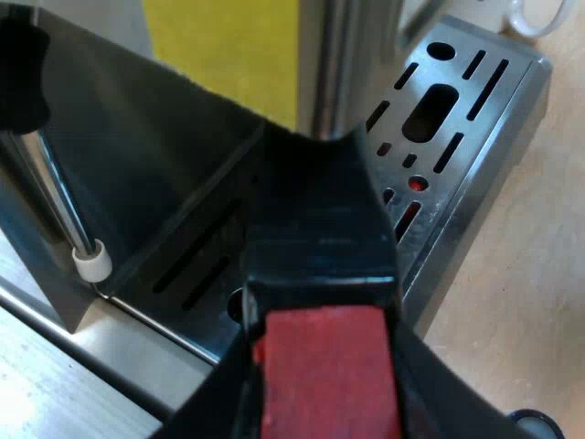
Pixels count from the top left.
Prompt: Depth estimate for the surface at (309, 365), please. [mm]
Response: 85 mm

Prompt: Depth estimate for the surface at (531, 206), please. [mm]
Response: 376 mm

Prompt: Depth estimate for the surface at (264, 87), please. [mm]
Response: 80 mm

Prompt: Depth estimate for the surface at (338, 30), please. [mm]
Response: 69 mm

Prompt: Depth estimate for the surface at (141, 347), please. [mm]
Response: 241 mm

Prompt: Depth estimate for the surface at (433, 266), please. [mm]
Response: 276 mm

